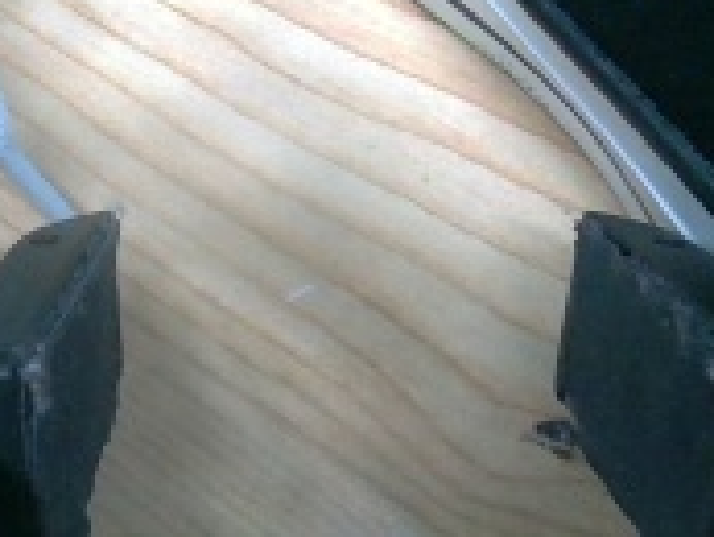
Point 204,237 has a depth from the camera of 11.8 cm.
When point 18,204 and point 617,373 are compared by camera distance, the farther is point 18,204.
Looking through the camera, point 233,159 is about 12.4 cm away.
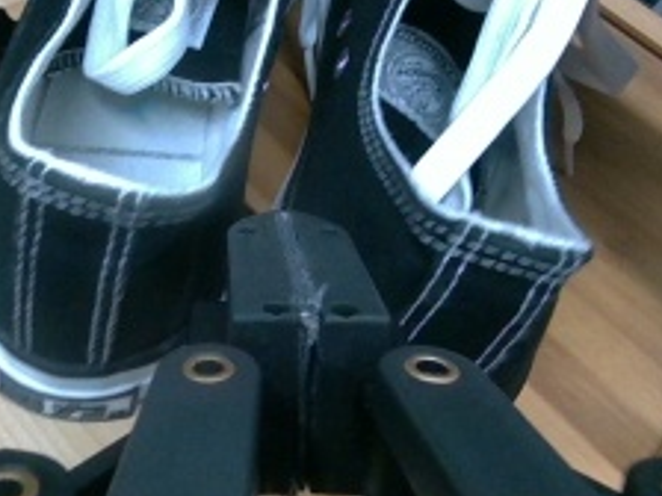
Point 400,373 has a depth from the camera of 7.7 cm.
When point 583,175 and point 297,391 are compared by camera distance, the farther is point 583,175.
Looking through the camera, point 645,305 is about 22.9 cm away.
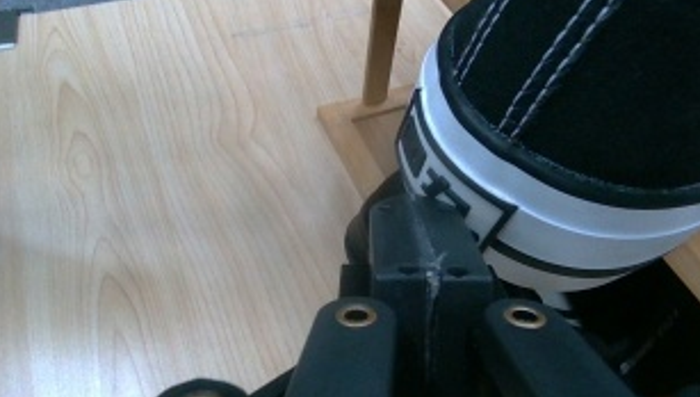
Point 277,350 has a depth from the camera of 29.0 cm.
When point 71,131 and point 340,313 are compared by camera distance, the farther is point 71,131.
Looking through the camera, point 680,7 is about 9.3 cm away.
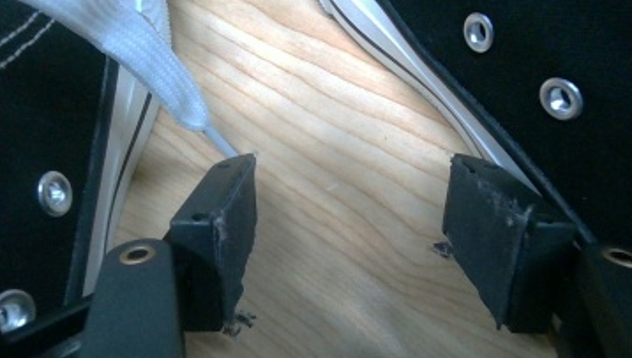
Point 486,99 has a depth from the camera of 8.5 cm.
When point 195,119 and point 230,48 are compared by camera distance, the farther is point 230,48.
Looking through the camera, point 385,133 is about 12.5 cm away.
